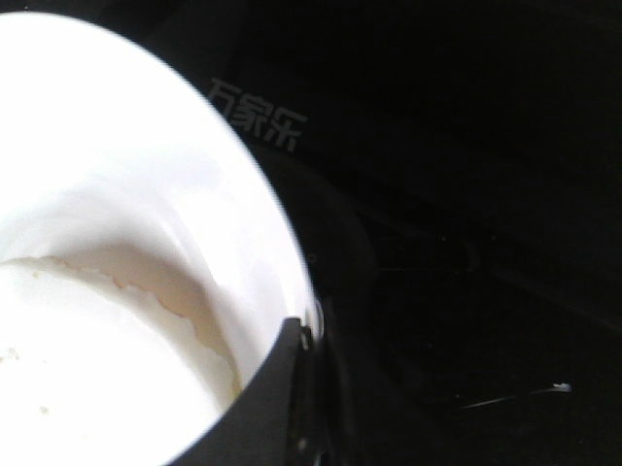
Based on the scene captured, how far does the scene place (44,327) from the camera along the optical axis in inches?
6.10

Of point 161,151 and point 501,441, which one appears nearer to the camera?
point 161,151

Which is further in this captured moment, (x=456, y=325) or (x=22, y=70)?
(x=456, y=325)

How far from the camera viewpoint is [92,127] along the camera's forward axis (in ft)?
0.483

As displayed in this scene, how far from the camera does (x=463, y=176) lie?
0.172m

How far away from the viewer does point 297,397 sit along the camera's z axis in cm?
8.0

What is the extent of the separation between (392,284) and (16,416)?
132 millimetres

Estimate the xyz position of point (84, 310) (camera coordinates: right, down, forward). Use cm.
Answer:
(-7.0, 2.8, 15.2)

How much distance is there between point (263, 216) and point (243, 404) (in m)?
0.060

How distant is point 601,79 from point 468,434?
5.08 inches

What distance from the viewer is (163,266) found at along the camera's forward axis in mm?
152

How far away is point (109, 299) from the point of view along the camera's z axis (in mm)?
151

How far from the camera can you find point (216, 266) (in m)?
0.143

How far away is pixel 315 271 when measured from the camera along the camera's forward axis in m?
0.176

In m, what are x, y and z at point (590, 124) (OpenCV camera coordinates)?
(0.096, -0.033, 0.164)

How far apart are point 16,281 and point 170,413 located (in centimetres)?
7.0

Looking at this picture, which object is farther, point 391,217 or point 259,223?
point 391,217

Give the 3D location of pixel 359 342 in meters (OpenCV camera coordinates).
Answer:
(0.009, 0.022, 0.088)

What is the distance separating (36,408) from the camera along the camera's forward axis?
0.502 feet

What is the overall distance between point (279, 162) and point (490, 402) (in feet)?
0.372
